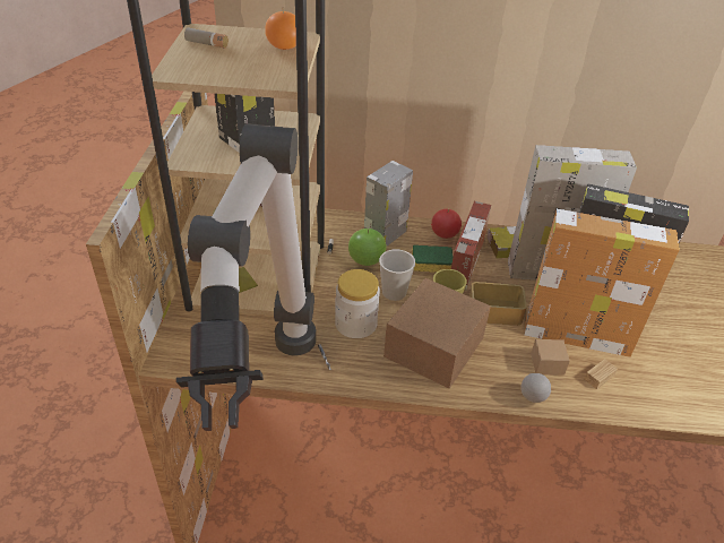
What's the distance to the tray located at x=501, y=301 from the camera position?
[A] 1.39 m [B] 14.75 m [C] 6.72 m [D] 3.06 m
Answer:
A
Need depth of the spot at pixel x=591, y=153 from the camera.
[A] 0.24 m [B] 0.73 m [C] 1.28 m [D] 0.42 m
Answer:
C
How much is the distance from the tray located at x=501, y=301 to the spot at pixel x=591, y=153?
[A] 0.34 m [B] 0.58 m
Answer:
A
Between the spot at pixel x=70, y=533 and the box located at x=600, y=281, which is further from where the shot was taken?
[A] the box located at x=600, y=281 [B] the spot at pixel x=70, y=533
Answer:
B
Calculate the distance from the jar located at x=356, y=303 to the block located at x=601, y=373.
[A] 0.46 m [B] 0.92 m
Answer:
A
